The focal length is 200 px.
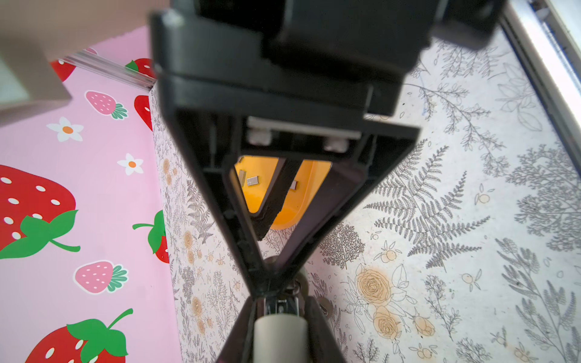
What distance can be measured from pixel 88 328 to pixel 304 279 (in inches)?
23.73

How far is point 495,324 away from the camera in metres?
0.185

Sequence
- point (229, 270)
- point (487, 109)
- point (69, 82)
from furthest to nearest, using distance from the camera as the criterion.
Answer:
point (69, 82), point (229, 270), point (487, 109)

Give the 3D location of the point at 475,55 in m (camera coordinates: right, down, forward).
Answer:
(0.187, -0.122, 0.196)

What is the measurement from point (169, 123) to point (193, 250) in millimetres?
511

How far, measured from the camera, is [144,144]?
64.1cm

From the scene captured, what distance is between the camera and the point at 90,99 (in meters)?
0.567

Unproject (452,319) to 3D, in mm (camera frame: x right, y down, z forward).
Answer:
(172, 121, 203)

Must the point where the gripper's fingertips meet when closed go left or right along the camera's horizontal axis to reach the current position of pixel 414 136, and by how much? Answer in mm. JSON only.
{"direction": "right", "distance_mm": 36}

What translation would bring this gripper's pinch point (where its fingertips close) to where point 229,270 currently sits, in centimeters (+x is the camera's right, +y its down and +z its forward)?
(-10.4, 10.0, 31.4)

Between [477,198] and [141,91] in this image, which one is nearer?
[477,198]

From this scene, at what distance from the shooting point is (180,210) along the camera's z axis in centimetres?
52.9

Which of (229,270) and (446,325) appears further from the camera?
(229,270)

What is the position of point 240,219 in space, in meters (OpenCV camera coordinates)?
(-0.013, 0.008, 0.061)

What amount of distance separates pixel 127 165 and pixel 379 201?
665mm

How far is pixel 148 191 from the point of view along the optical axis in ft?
2.000

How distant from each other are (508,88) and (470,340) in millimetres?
222

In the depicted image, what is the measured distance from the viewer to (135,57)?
2.019 ft

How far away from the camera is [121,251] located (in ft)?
1.703

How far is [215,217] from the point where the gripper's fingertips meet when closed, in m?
0.058

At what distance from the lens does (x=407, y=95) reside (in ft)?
0.747

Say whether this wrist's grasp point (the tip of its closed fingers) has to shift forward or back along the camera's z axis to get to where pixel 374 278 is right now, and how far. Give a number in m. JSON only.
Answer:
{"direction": "forward", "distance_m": 0.153}

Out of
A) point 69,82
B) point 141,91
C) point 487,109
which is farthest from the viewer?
point 141,91

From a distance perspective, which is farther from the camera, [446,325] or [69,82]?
[69,82]

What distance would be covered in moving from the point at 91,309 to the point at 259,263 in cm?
60.2

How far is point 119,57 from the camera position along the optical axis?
0.602m

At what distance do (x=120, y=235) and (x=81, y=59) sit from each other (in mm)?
468
